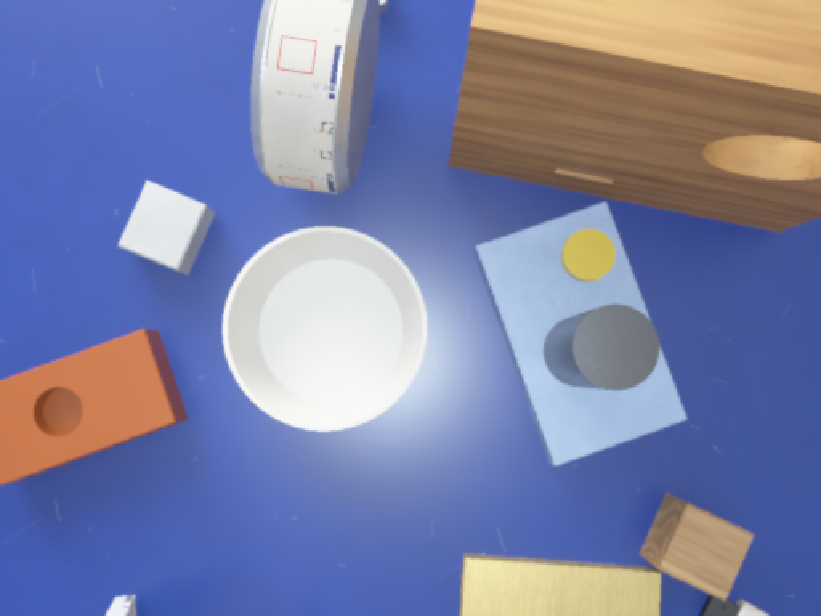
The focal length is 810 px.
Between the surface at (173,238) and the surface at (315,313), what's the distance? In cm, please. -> 6.6 cm.
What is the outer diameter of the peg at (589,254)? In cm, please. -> 2.1 cm.
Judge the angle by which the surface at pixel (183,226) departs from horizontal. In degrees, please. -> 1 deg.
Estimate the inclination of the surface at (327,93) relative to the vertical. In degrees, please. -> 65 deg.
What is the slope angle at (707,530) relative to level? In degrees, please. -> 0 deg.
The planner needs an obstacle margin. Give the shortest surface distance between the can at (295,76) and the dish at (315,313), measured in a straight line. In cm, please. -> 1.3 cm.
